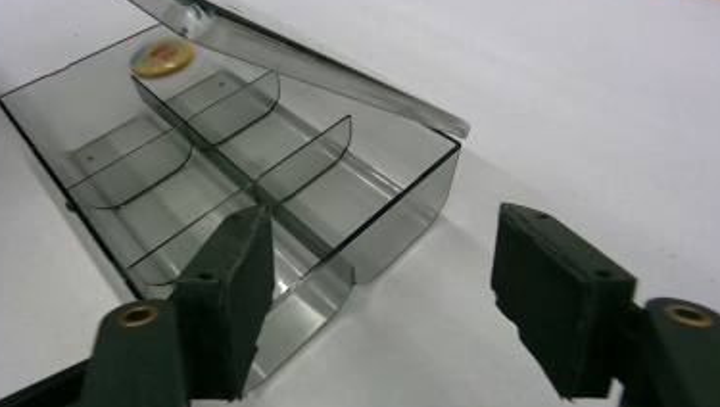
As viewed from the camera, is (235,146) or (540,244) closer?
(540,244)

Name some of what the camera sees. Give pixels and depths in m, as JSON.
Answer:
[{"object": "box", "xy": [162, 54], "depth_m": 0.283}]

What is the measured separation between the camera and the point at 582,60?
26.5cm

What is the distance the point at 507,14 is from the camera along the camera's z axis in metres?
0.303

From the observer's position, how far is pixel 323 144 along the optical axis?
0.669ft

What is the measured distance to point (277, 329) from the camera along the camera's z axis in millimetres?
163

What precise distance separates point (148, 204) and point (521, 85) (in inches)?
8.66

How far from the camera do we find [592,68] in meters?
0.260

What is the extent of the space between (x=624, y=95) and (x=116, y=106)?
306 millimetres

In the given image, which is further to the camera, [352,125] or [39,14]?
[39,14]

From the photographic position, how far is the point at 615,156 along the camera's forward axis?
21.4cm

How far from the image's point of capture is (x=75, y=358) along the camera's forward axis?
0.160m

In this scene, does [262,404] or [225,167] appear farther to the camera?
[225,167]

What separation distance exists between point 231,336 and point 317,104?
7.87 inches

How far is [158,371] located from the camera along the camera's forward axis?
50mm

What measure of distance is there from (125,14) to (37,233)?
0.217m

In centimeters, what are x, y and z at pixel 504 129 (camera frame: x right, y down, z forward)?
(7.8, -4.0, 22.9)

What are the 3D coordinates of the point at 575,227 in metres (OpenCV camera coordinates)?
(0.096, 0.011, 0.189)
